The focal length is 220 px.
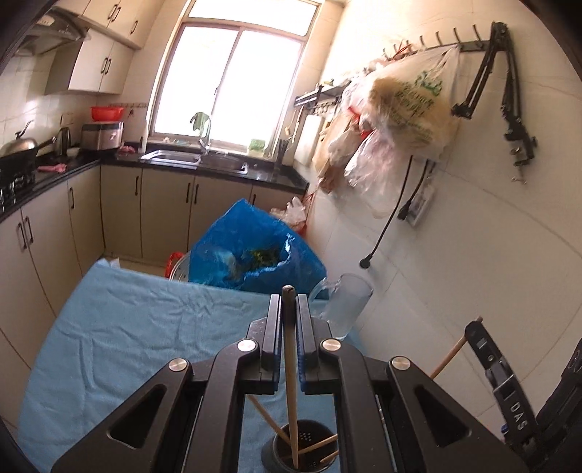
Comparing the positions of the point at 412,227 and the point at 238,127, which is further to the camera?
the point at 238,127

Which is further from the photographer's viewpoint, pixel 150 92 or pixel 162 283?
pixel 150 92

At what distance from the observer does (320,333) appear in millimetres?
88

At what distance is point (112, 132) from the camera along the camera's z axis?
967mm

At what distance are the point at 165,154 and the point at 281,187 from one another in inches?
36.09

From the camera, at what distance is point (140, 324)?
13.99 inches

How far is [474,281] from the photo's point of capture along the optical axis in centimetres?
33.6

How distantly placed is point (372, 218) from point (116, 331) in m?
0.785

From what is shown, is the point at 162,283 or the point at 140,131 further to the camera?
the point at 140,131

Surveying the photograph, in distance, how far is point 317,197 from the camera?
121.6 centimetres

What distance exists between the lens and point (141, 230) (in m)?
1.325

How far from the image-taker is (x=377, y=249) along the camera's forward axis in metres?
0.677

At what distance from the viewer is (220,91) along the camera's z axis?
59.15 inches

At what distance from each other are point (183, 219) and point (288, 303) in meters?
1.431

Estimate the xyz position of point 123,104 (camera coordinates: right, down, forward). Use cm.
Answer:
(-141.4, -119.0, 123.3)

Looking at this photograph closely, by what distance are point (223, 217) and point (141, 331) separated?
44.5 cm

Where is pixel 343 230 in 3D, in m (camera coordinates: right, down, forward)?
(0.225, -0.052, 0.898)

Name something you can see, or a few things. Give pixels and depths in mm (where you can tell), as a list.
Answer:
- blue plastic bag (251, 254): 816 mm
- dark round holder (301, 452)
- bench (127, 334): 321 mm
- clear glass mug (346, 305)
- wooden chopstick (290, 381)
